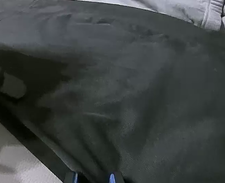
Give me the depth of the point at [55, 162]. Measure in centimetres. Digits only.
14.7

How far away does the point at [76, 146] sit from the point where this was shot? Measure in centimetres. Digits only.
15.2

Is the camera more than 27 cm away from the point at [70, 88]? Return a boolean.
false

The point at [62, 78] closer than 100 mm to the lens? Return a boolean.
false

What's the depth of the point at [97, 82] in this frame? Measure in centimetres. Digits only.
20.0

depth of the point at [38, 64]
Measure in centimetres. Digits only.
22.1

